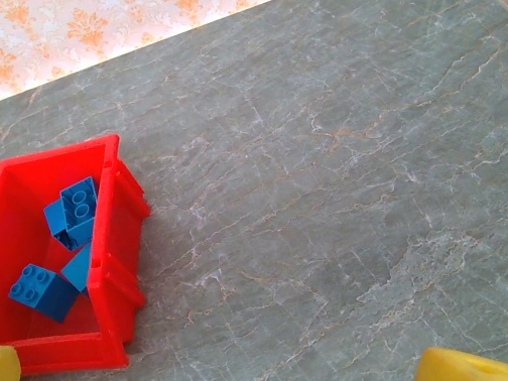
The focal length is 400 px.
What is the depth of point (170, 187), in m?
0.39
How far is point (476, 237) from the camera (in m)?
0.29
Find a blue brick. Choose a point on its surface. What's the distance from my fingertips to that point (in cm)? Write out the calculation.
Where the fingertips would meet: pixel (219, 366), depth ≈ 9.3 cm
Blue brick: pixel (42, 289), depth ≈ 31.5 cm
Ahead = object depth - fingertip depth = 31.5 - 9.3 = 22.2 cm
Right of the fingertips ≈ -14.1 cm
Down from the fingertips ≈ 2.2 cm
Distance = √(ahead² + right² + down²) = √(22.2² + (-14.1)² + 2.2²) = 26.4 cm
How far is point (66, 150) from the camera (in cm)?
33.9
